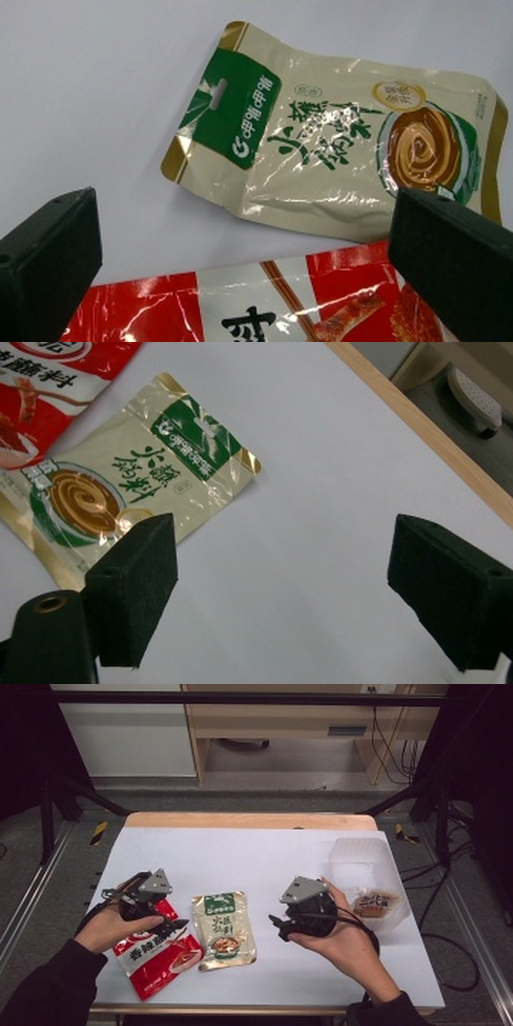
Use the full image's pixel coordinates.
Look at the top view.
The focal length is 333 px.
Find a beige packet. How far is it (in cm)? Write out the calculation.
Location: (335, 146)
Opposite edges: (188, 107), (496, 179)
Size in pixels = √((496 − 188)² + (179 − 107)²) = 316 px
True size ≈ 17.4 cm
Distance from the camera = focal length × true size / size in pixels = 333 × 17.4 / 316 = 18.3 cm
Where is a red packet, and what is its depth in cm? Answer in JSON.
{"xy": [253, 321], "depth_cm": 16.1}
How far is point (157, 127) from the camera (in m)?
0.22
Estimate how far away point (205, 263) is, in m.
0.18
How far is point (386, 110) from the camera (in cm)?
19.1
